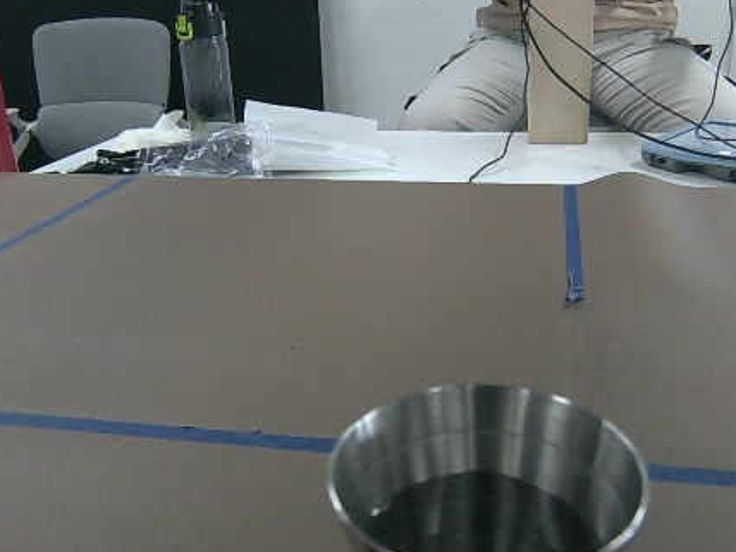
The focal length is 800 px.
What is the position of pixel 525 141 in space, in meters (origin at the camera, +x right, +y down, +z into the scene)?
(0.254, -0.217, 1.278)

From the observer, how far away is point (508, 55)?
61.96 inches

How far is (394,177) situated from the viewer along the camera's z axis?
3.651 ft

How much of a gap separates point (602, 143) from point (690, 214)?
69.1 cm

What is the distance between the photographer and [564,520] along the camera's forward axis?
0.134 meters

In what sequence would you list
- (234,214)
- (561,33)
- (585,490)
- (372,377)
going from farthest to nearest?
(561,33) > (234,214) > (372,377) > (585,490)

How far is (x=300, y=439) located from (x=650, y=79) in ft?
4.344

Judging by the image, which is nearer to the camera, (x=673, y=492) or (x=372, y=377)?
(x=673, y=492)

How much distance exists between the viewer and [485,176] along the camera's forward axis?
110.1 cm

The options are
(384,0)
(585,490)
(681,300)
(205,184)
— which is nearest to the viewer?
(585,490)

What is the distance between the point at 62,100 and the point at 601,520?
2619 mm

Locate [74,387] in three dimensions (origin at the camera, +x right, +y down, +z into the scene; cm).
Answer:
(-14.0, 5.3, 38.9)

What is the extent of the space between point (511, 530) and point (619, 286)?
356 mm

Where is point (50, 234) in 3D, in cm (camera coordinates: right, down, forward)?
(-23.7, -3.1, 60.8)

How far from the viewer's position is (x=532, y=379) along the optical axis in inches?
14.74

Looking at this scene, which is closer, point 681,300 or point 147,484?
point 147,484

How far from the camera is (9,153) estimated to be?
86.9 centimetres

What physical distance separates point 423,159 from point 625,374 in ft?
2.803

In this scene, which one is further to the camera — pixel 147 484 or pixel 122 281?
pixel 122 281

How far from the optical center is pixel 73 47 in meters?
2.427

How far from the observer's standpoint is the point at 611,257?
0.514 metres

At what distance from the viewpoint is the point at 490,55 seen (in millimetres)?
1566

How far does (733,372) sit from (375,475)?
290 millimetres
